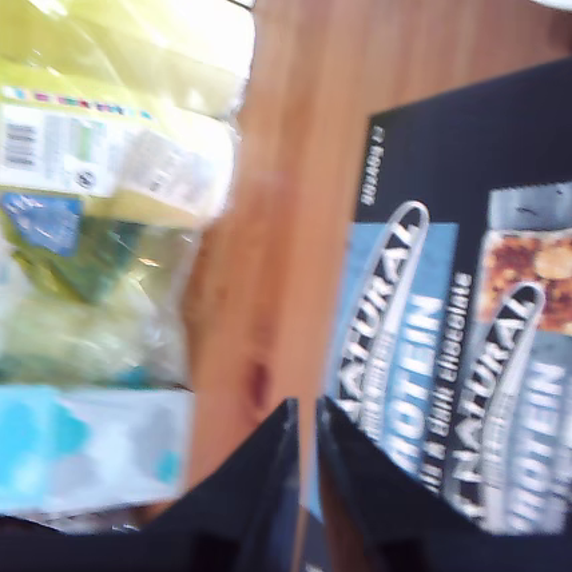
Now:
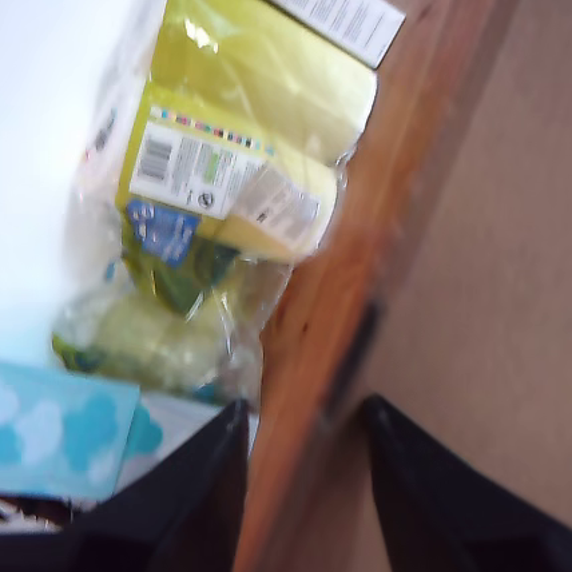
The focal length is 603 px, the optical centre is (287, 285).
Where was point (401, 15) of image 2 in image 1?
out of view
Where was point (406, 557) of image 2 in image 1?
on the gripper
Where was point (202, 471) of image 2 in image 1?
on the gripper
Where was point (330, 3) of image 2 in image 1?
out of view
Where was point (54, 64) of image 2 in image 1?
out of view
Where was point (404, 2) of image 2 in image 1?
out of view
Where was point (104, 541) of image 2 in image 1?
on the gripper
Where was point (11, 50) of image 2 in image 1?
out of view
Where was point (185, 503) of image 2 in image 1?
on the gripper
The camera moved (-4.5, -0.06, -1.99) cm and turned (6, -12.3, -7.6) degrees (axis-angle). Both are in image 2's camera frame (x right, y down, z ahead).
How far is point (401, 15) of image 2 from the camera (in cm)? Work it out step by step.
In image 1: out of view, so can't triangulate
Estimated depth ≈ 57.5 cm
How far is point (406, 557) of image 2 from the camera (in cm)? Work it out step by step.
In image 1: it moves with the camera, so can't triangulate
Estimated depth ≈ 10.2 cm
